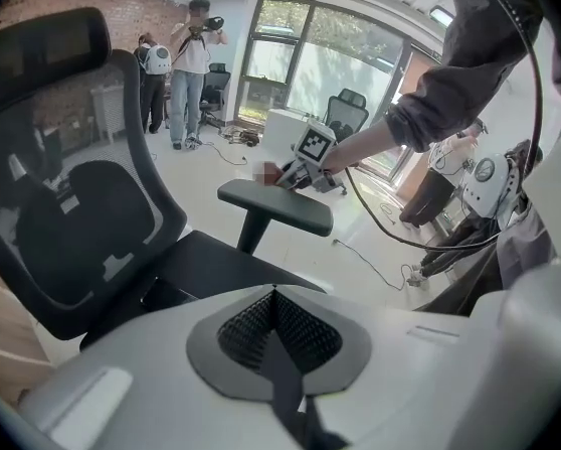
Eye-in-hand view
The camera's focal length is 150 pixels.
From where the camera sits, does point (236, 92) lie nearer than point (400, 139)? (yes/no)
No

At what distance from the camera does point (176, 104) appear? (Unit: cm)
121.7

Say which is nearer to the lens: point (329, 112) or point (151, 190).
point (151, 190)

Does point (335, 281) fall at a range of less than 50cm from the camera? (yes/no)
No

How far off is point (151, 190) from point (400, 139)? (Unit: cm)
59.0

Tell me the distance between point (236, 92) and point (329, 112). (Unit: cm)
195.0

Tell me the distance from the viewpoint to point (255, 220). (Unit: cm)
33.9

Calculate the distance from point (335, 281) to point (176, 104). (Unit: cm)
236.0

